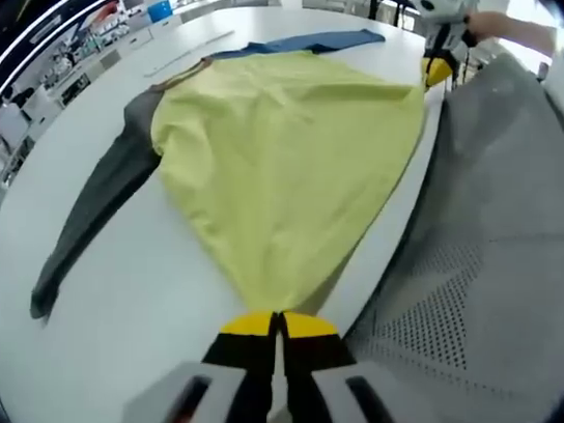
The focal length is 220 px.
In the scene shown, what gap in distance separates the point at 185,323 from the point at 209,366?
0.107 meters

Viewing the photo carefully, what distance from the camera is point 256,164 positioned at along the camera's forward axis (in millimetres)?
202

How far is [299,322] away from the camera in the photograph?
95 millimetres

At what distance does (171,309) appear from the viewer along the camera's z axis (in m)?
0.152

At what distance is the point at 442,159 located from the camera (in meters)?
0.206

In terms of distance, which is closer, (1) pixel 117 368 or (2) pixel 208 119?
(1) pixel 117 368

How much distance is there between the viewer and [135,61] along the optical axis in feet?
1.634

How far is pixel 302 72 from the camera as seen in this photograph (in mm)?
286

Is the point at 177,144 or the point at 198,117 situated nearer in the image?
the point at 177,144

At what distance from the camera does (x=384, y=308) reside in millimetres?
144

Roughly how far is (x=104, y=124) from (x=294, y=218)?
429mm

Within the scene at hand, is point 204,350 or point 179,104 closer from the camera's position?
point 204,350

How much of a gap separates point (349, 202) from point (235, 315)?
131mm

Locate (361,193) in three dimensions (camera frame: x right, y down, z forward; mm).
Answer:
(71, -17, 186)

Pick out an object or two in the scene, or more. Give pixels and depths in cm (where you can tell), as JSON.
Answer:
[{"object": "white table", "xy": [111, 319], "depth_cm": 14.5}, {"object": "grey sleeve", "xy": [101, 205], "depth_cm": 20.4}, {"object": "blue sleeve", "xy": [318, 41]}]

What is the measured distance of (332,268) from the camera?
160mm

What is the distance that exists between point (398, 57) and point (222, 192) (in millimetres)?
472

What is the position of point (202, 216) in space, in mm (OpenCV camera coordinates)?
(-70, 4, 184)
